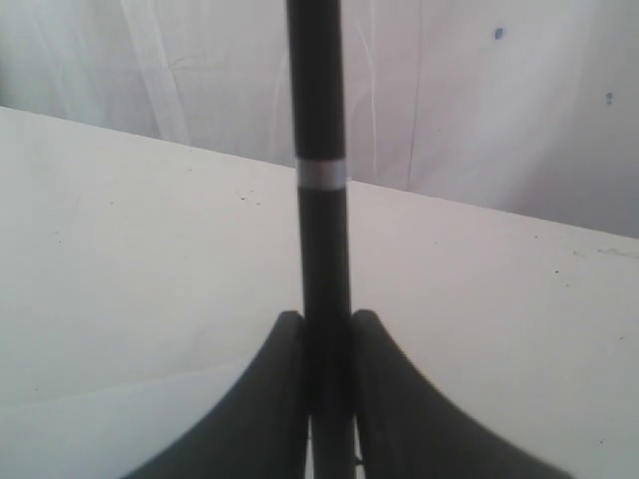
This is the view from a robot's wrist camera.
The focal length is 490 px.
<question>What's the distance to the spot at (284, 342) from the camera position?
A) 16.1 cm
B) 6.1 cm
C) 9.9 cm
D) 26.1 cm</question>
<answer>C</answer>
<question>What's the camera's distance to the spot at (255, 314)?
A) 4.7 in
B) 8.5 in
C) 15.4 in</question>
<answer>C</answer>
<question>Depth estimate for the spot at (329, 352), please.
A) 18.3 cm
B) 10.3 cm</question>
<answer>B</answer>
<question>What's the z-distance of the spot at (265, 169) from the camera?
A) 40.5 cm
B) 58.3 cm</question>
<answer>B</answer>
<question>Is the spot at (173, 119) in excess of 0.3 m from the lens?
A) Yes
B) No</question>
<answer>A</answer>
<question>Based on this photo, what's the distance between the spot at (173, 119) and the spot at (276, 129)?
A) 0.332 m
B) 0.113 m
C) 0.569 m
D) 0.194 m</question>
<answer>D</answer>
